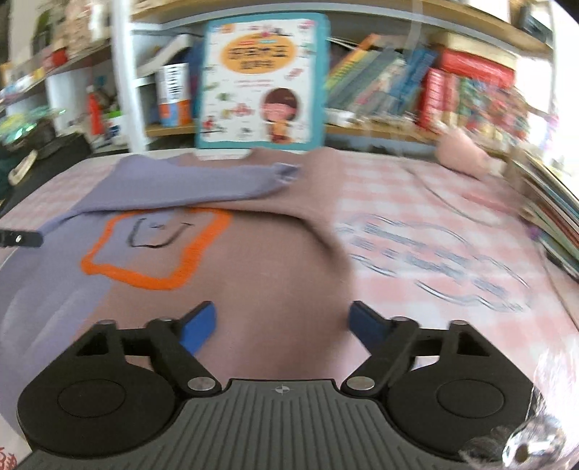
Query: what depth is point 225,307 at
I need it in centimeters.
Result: around 17.3 centimeters
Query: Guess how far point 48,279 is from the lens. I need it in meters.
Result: around 0.196 meters
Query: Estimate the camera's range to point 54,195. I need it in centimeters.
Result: around 39.3 centimeters
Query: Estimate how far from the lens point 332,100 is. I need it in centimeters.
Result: around 49.4 centimeters
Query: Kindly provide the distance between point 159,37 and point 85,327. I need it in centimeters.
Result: around 75.1 centimeters
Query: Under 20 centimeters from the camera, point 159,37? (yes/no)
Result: no
